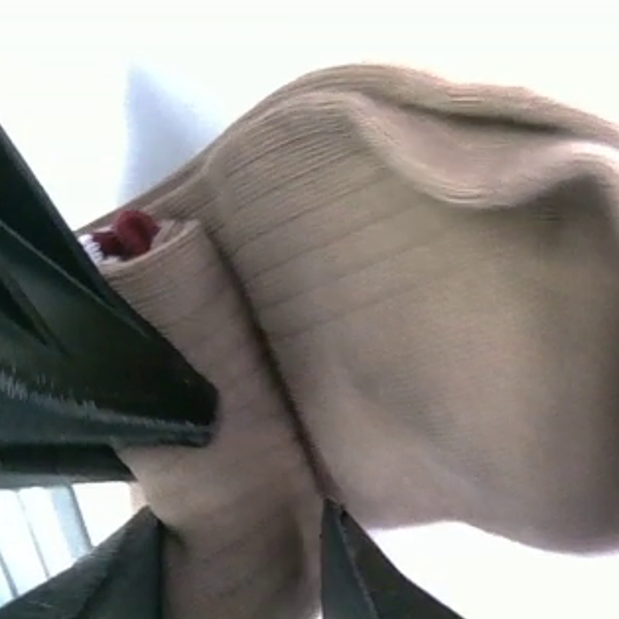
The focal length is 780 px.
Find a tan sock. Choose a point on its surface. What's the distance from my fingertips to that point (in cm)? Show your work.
Where the fingertips would meet: pixel (244, 524), depth ≈ 14.9 cm
Tan sock: pixel (456, 304), depth ≈ 11.2 cm
Forward = object depth - fingertip depth = 11.2 - 14.9 = -3.7 cm
Right of the fingertips ≈ 3.2 cm
Down from the fingertips ≈ -3.6 cm
Straight-line distance = √(forward² + right² + down²) = √((-3.7)² + 3.2² + (-3.6)²) = 6.1 cm
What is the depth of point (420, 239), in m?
0.111
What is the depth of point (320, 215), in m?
0.118
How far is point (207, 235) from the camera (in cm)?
13.5
